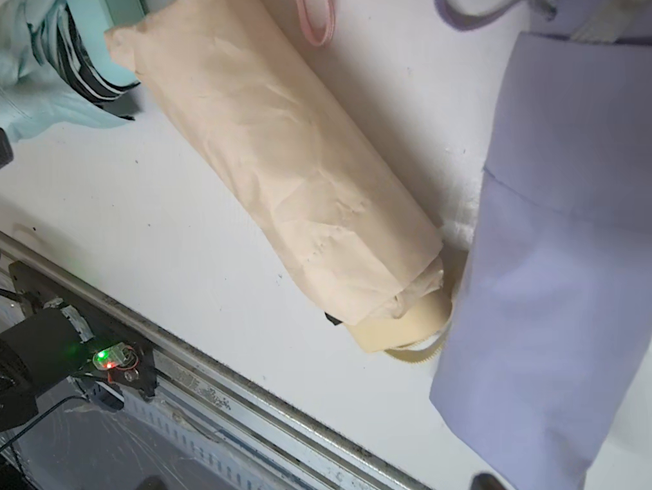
### What's the distance to the spot at pixel [136, 238] from the camera position? (Unit: millimetres)
Approximately 310 millimeters

### Which of the spot at pixel [105, 403] or the spot at pixel [21, 15] is the shorter distance from the camera?
The spot at pixel [21, 15]

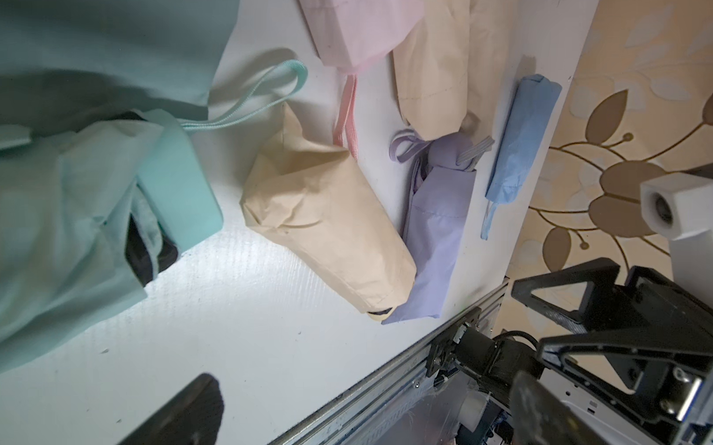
### What's the distance to the spot at pixel [668, 437] from the camera position? (Unit: millimetres)
Approximately 164 millimeters

### Which of the spot at pixel [532, 35] or the spot at pixel [590, 382] is the shorter distance from the camera?
The spot at pixel [590, 382]

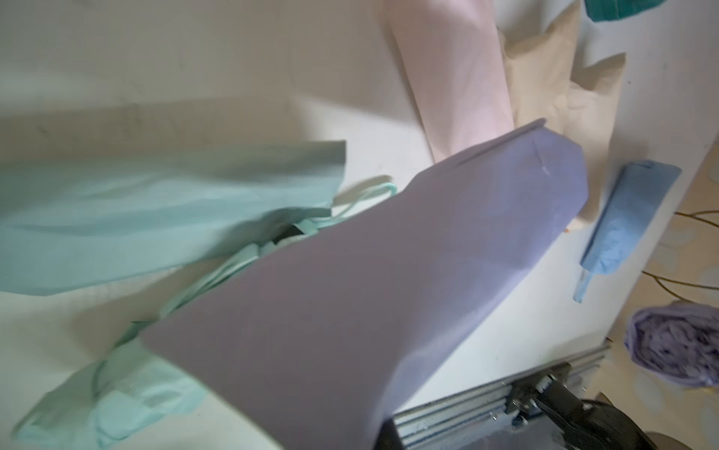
### What's the distance to the spot at pixel [597, 368] from the camera position? (Unit: millimetres)
Approximately 662 millimeters

### Which of the spot at pixel [600, 125] or the spot at pixel [329, 70] is the shorter distance from the camera?
The spot at pixel [329, 70]

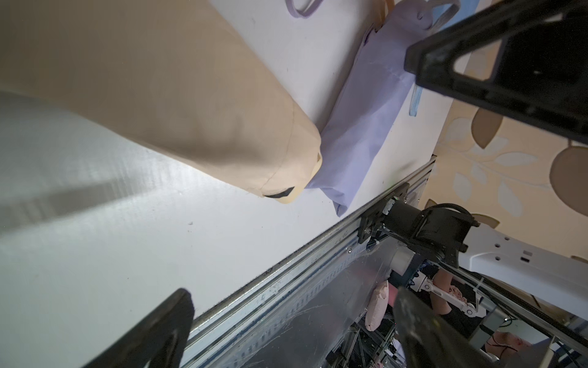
### What's the distance to the spot at pixel [64, 191] from the camera position? (Unit: millimetres)
Approximately 100 millimeters

### Which of the spot at pixel [250, 26] or the spot at pixel [464, 135] is the shorter distance from the camera?
The spot at pixel [250, 26]

